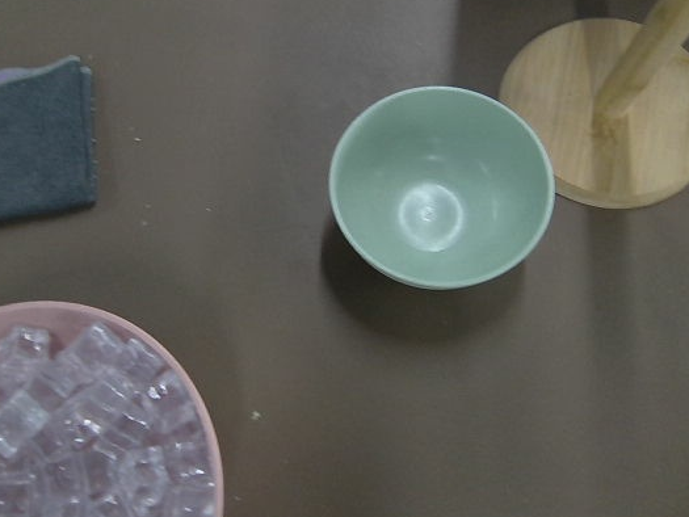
Question: How far is the spot at <307, 54> from me, looking through this camera? Answer in m.
Answer: Somewhere near 0.464 m.

Question: Looking at this photo, what's the depth of the spot at <659, 47>? Answer in m.
Answer: About 0.355 m from the camera.

Question: Let me check the distance from the spot at <650, 497> to the spot at <676, 210>. Answer in m.
Answer: 0.188 m

Question: Please tell me the depth of the spot at <650, 497> as seen from the camera. Answer in m.
Answer: About 0.367 m from the camera.

Question: Need depth of the spot at <441, 302> from the camera. Answer in m.
Answer: Looks like 0.405 m.

Question: Can you tell how far the spot at <162, 108> is from the camera? Answer in m.
Answer: The depth is 0.452 m.

Question: What's the camera depth reading for the spot at <313, 425>? Answer in m.
Answer: I'd say 0.382 m.

